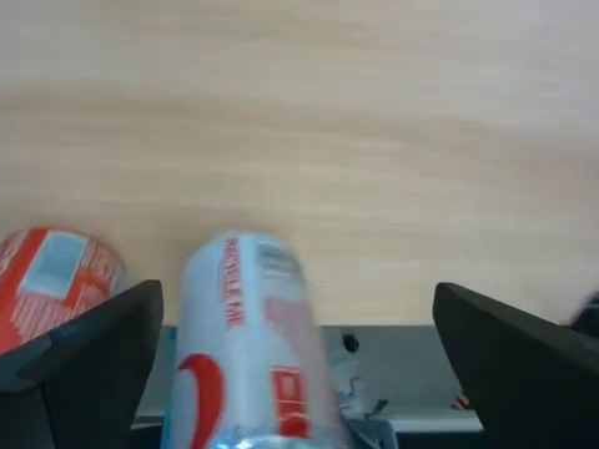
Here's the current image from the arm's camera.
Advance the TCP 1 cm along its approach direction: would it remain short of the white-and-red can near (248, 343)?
yep
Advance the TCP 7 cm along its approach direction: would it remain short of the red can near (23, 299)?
nope
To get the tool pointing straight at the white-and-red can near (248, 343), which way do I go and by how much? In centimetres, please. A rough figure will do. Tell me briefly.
I'd say 2 cm left and 4 cm down.
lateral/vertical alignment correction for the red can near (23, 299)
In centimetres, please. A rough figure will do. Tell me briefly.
The move is 10 cm left and 2 cm down.
